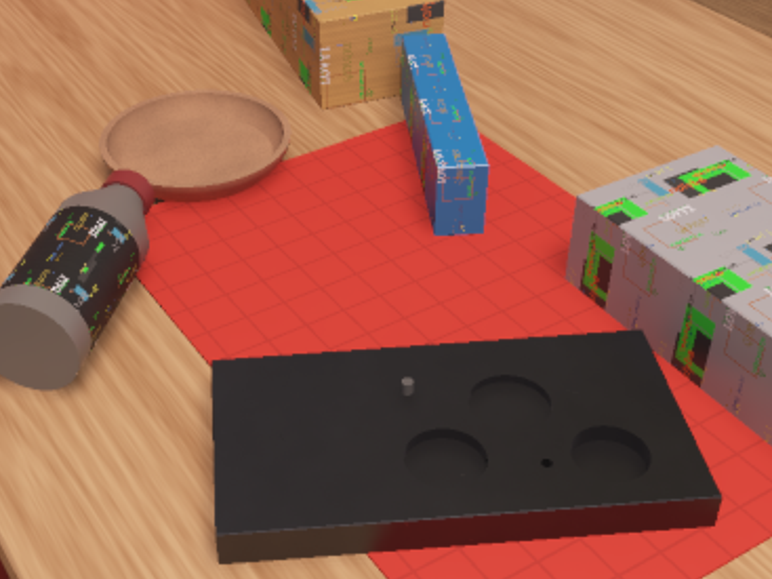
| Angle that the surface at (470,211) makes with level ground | 90 degrees |
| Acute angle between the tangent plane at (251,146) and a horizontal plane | 0 degrees |
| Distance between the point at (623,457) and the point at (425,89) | 0.29m |
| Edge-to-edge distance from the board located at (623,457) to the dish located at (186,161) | 0.16m |
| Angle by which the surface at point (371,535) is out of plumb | 0 degrees |
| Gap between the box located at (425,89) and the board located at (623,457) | 0.11m |
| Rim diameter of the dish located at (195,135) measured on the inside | 0.11m |
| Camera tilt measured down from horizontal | 37 degrees |
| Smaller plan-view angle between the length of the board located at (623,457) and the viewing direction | 82 degrees |
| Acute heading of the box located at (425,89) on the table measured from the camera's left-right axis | 84 degrees |
